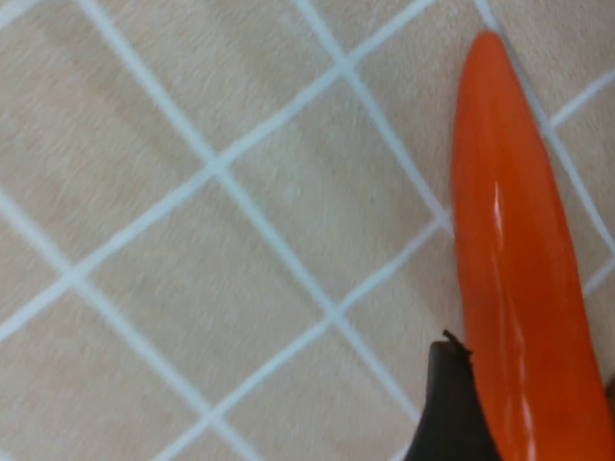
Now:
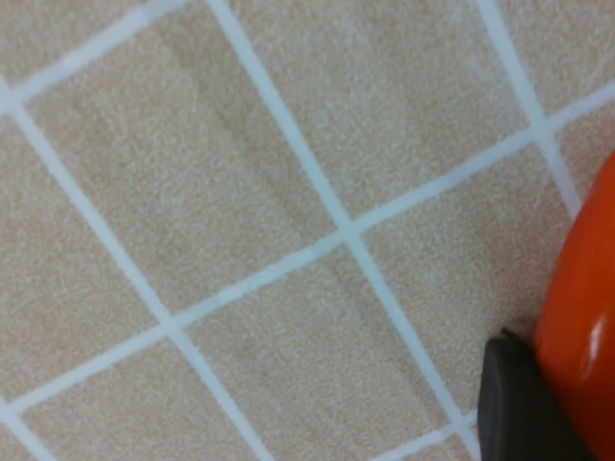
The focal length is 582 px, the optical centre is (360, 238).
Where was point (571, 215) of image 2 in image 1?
[379, 128]
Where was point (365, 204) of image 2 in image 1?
[226, 140]
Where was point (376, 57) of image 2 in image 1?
[212, 23]
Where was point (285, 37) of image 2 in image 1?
[136, 13]
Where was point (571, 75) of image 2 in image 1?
[357, 23]
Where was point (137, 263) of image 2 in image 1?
[37, 221]
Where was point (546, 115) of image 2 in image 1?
[345, 54]
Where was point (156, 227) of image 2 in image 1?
[49, 186]
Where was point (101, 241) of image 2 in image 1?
[0, 206]
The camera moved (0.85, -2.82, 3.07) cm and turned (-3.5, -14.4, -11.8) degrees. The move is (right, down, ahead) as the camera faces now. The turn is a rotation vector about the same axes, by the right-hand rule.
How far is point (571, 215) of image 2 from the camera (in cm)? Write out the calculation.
Match in image 1: (379, 128)
Lens distortion: small
Without the rotation = (379, 128) rotated by (3.5, 14.4, 11.8) degrees = (558, 107)
Shift in y = 107 − 215 = -108 px
Pixels from centre = 107 − 238 = -131 px
Depth = (focal length × move down − pixels from centre × move ahead) / shift = (582 × (-2.82) − (-131) × 3.07) / (-108) = (-1641.24 − (-402.17)) / (-108) = -1239.07 / (-108) = 11.5 cm
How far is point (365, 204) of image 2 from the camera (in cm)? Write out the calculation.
Match in image 1: (226, 140)
Lens distortion: small
Without the rotation = (226, 140) rotated by (3.5, 14.4, 11.8) degrees = (399, 95)
Shift in y = 95 − 204 = -109 px
Pixels from centre = 95 − 238 = -143 px
Depth = (focal length × move down − pixels from centre × move ahead) / shift = (582 × (-2.82) − (-143) × 3.07) / (-109) = (-1641.24 − (-439.01)) / (-109) = -1202.23 / (-109) = 11.0 cm
